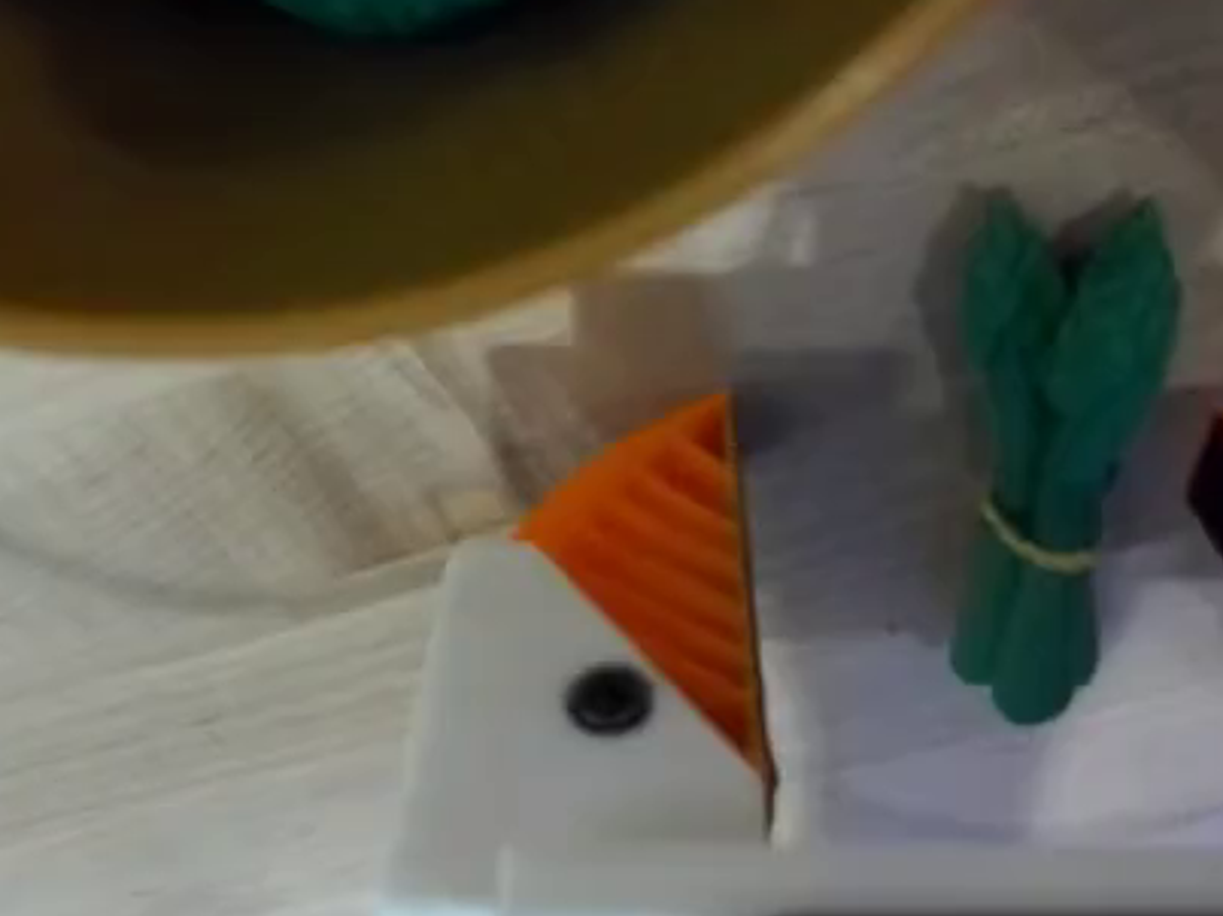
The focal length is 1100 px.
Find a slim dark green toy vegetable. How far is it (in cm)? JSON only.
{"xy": [1066, 329], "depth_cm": 17.1}
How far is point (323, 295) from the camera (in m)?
0.081
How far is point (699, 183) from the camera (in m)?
0.076
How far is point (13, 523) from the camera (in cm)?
20.6
